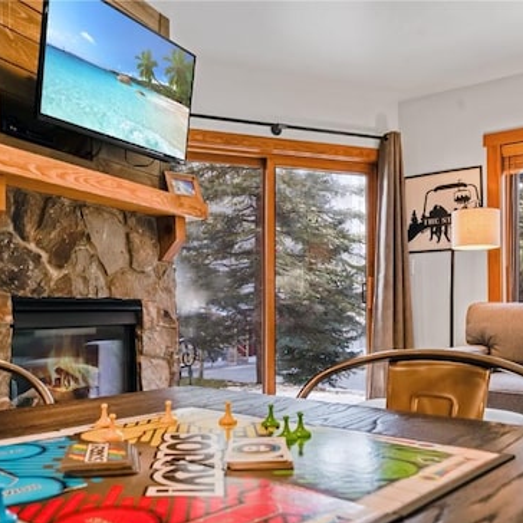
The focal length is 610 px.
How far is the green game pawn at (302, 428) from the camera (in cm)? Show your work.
Opposite edges: (296, 412), (307, 439)
Physical span ≈ 4.7 cm
Apparent span = √((307 − 296)² + (439 − 412)²) = 29 px
Distance from the camera = focal length × physical span ÷ apparent span = 610 × 4.7 ÷ 29 = 98.9 cm
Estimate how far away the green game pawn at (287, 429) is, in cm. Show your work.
Opposite edges: (283, 416), (293, 444)
Physical span ≈ 4.7 cm
Apparent span = √((293 − 283)² + (444 − 416)²) = 30 px
Distance from the camera = focal length × physical span ÷ apparent span = 610 × 4.7 ÷ 30 = 95.6 cm
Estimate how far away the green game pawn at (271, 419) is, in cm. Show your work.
Opposite edges: (268, 404), (276, 431)
Physical span ≈ 4.8 cm
Apparent span = √((276 − 268)² + (431 − 404)²) = 28 px
Distance from the camera = focal length × physical span ÷ apparent span = 610 × 4.8 ÷ 28 = 104.6 cm
